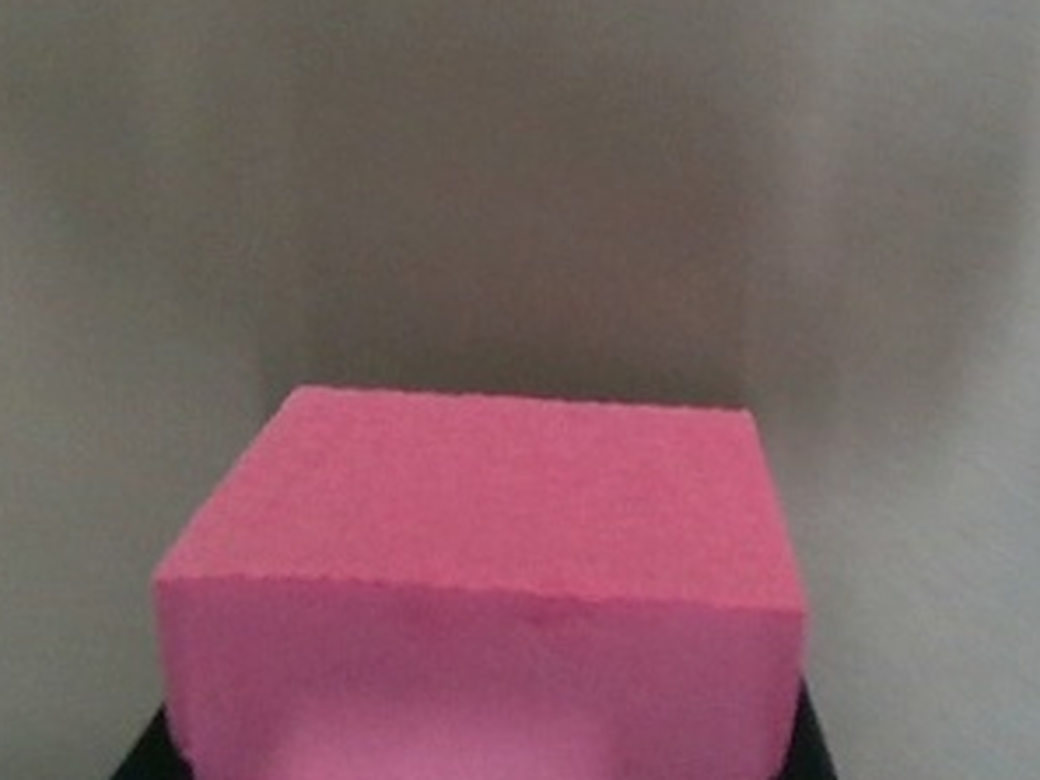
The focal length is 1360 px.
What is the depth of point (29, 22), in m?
0.196
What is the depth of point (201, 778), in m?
0.132
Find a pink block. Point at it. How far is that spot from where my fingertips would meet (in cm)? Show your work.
Where the fingertips would meet: at (496, 772), depth ≈ 16.4 cm
Pink block: at (481, 638), depth ≈ 12.4 cm
Ahead = object depth - fingertip depth = 12.4 - 16.4 = -4.0 cm
Right of the fingertips ≈ 0.1 cm
Down from the fingertips ≈ -2.8 cm
Distance = √(ahead² + right² + down²) = √((-4.0)² + 0.1² + (-2.8)²) = 4.9 cm
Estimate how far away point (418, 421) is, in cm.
16.9
